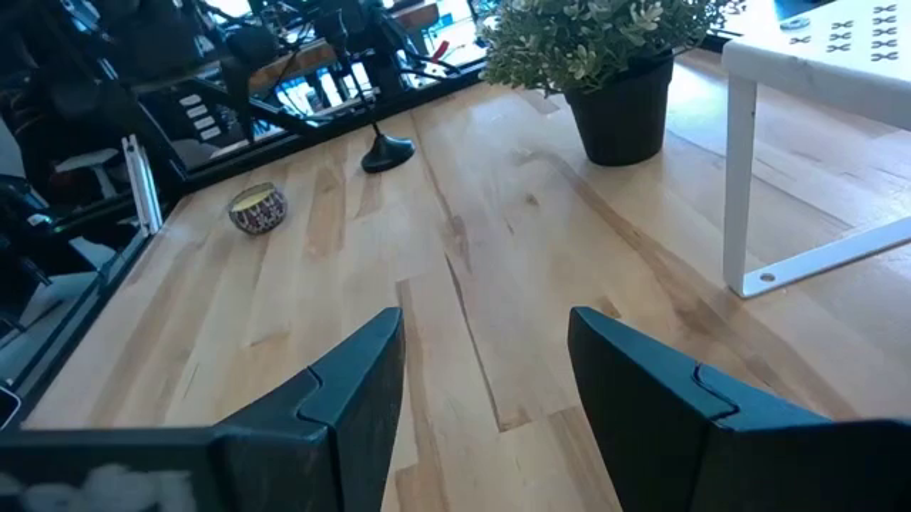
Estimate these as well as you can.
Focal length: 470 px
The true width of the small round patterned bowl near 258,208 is 6 cm.
